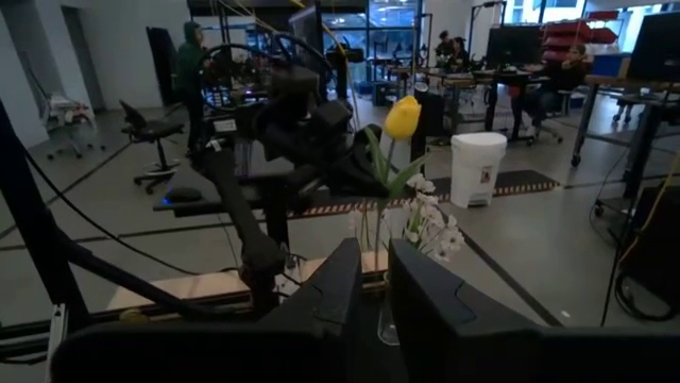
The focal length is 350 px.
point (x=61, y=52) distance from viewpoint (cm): 494.2
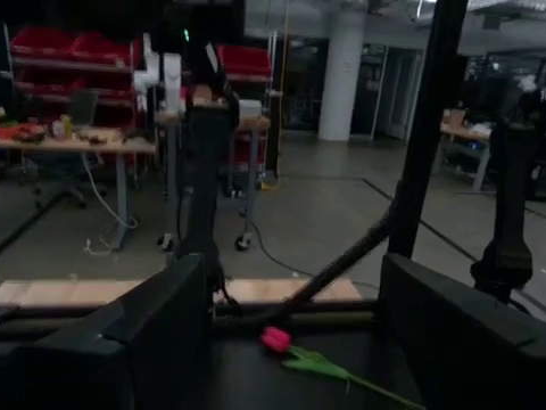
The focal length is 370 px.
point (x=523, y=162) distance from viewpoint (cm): 66.8
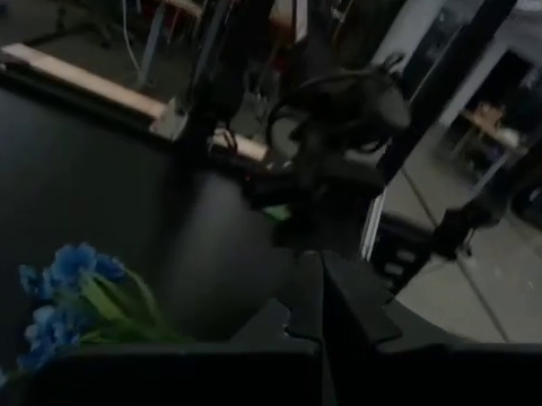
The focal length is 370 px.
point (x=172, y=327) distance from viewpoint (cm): 40.2
